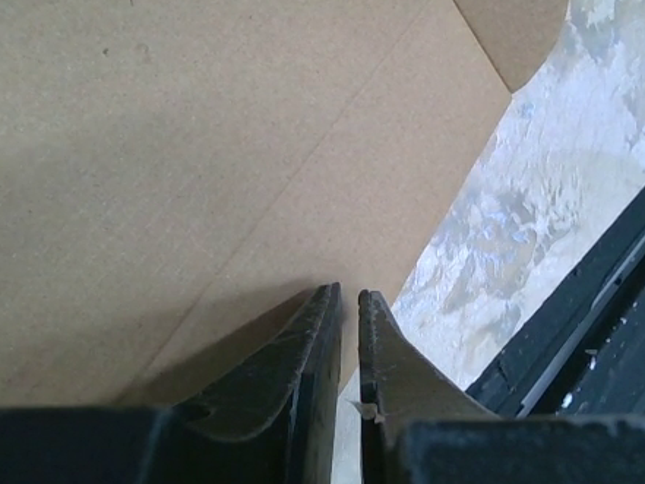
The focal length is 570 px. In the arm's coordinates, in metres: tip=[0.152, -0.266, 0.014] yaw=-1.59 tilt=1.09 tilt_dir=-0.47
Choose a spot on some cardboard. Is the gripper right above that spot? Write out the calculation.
Cardboard: pixel (201, 94)
Spot straight below the gripper: (349, 302)
Error right in the picture ≈ -0.040 m
Error up in the picture ≈ 0.048 m
Picture right, in the arm's axes = (cos(yaw), sin(yaw)) = (cos(-1.59), sin(-1.59)) = (-0.019, -1.000)
Picture up, in the arm's axes = (-sin(yaw), cos(yaw)) = (1.000, -0.019)
Move = error right × picture right + error up × picture up = -0.040 × (-0.019, -1.000) + 0.048 × (1.000, -0.019) = (0.049, 0.039) m
Target = tip + move = (0.152, -0.266) + (0.049, 0.039) = (0.201, -0.227) m
Length of the move = √(0.049² + 0.039²) = 0.063 m
Lined up (within 0.02 m)? 0.063 ≥ 0.02, so no
